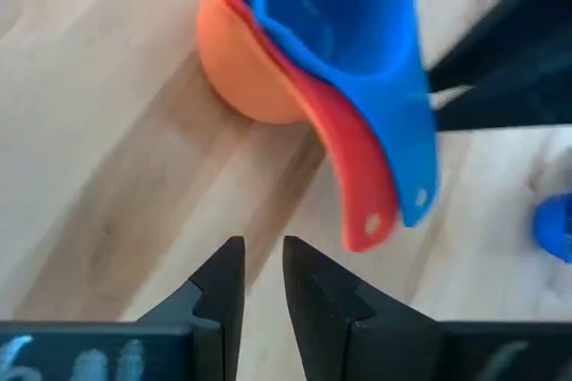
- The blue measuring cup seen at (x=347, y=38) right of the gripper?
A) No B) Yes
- B
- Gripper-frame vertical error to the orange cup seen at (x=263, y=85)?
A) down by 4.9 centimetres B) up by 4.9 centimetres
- B
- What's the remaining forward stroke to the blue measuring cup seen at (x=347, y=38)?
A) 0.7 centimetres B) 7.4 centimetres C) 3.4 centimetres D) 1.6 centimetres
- B
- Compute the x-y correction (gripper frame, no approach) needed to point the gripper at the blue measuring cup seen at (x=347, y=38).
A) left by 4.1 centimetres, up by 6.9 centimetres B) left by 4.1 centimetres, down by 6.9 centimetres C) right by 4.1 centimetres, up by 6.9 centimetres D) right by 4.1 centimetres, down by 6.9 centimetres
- C
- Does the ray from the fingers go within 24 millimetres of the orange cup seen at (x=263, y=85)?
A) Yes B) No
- B
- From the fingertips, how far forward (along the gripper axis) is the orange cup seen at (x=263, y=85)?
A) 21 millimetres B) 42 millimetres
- B
